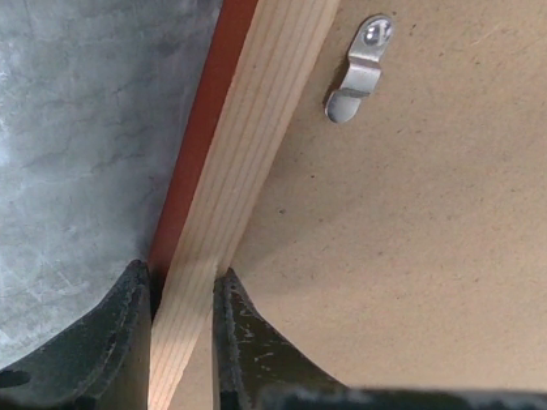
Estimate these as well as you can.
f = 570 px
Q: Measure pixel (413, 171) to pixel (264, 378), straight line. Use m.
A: 0.079 m
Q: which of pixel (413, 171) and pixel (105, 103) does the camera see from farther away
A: pixel (413, 171)
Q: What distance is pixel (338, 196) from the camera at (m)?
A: 0.140 m
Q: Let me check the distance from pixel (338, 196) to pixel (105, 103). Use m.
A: 0.060 m
